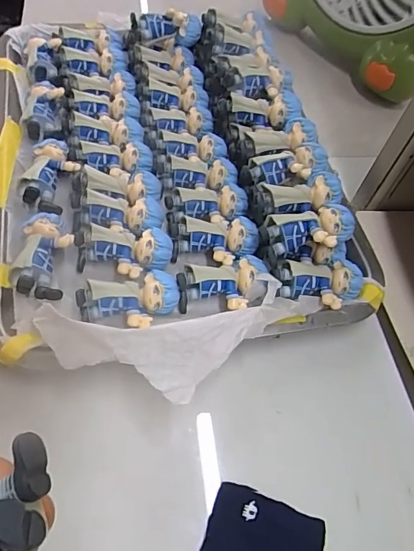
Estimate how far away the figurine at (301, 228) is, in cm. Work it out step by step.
Edge pixels: (260, 241), (355, 225)
Actual size ≈ 6.3 cm
Size in the image = √((355 - 260)² + (241 - 225)²) = 96 px
Focal length ≈ 440 px
Distance from the camera = focal length × actual size / size in the image = 440 × 6.3 / 96 = 28.9 cm
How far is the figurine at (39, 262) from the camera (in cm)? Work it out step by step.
Edge pixels: (54, 213), (36, 298)
Actual size ≈ 5.6 cm
Size in the image = √((54 - 36)² + (298 - 213)²) = 87 px
Distance from the camera = focal length × actual size / size in the image = 440 × 5.6 / 87 = 28.3 cm
